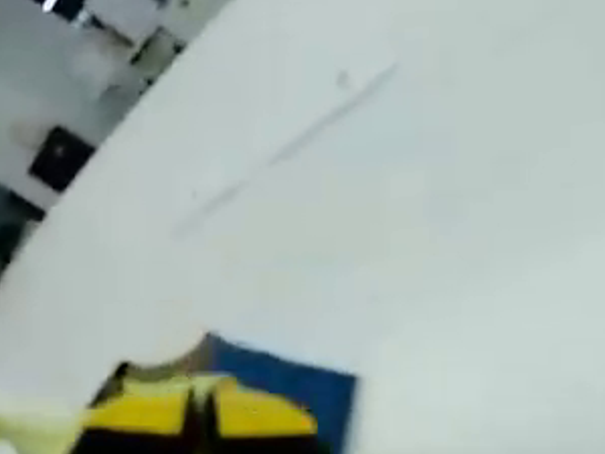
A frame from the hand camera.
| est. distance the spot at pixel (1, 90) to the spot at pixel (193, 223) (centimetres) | 259.0 |
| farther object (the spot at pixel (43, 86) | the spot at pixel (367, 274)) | spot at pixel (43, 86) |
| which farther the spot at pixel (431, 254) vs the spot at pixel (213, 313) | spot at pixel (213, 313) |
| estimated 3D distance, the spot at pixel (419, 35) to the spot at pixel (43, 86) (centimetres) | 281.8 |
